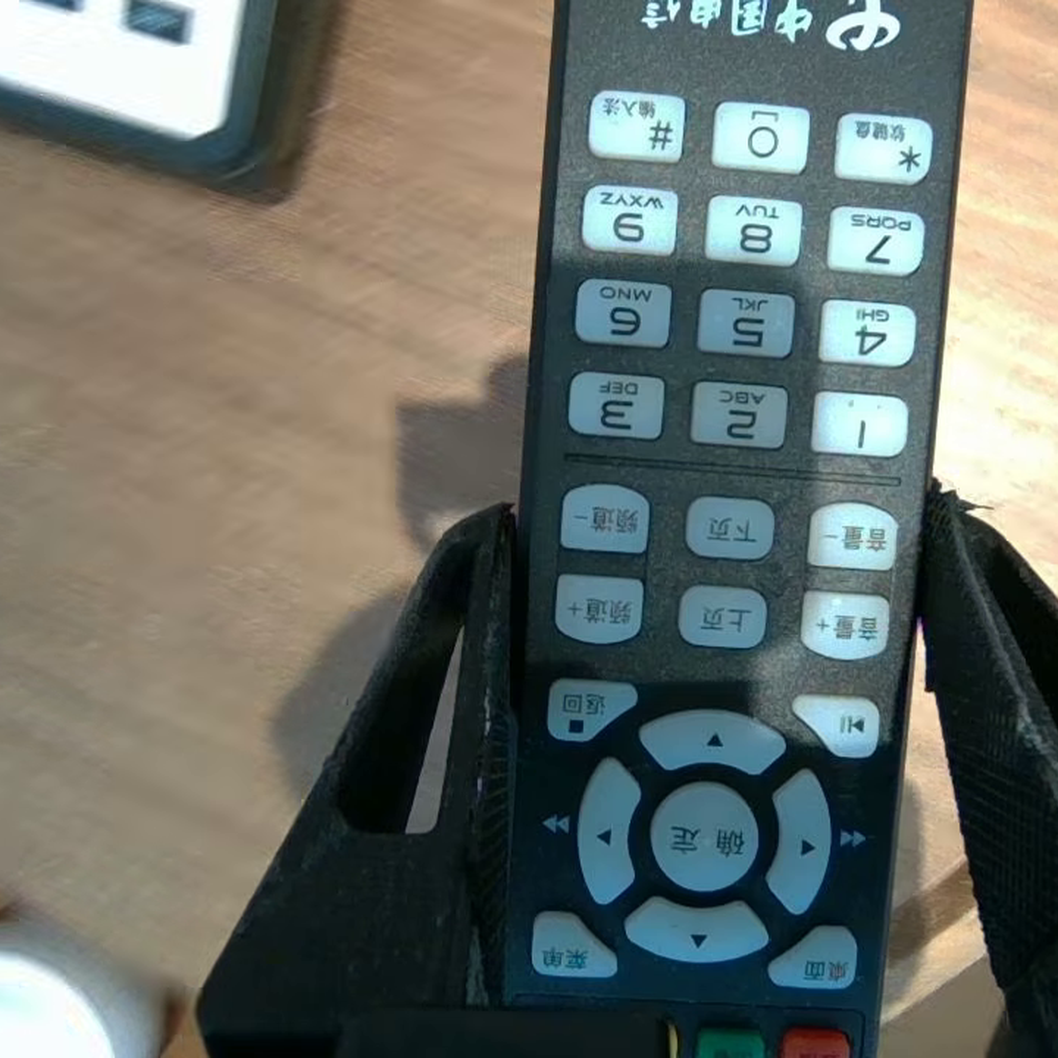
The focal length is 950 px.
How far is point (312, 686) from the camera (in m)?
0.236
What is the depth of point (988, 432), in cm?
21.3
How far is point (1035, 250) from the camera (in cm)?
20.9
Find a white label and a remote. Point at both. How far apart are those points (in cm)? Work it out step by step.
White label: pixel (756, 225), depth ≈ 9.3 cm
Remote: pixel (756, 115), depth ≈ 9.2 cm
Gap across the image ≈ 1.0 cm
Depth gap = 9.3 - 9.2 = 0.1 cm
Straight-line distance = √(gap across the image² + depth gap²) = √(1.0² + 0.1²) = 1.0 cm
